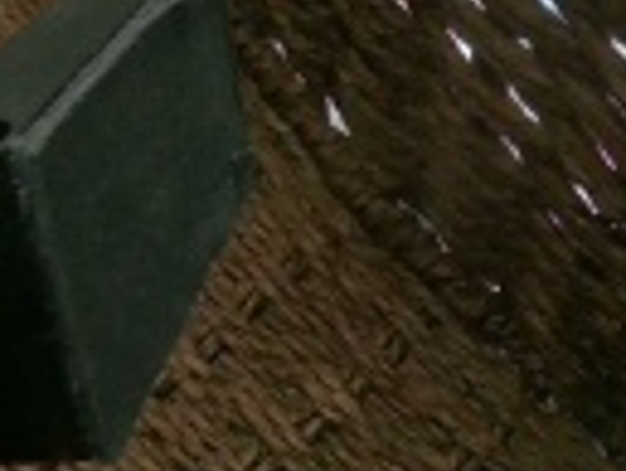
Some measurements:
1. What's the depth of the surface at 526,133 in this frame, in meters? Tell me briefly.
About 0.153 metres from the camera.
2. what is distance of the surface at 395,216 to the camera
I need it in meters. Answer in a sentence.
The depth is 0.218 metres.
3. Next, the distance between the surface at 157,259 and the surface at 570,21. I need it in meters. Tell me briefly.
Around 0.060 metres, point to point.
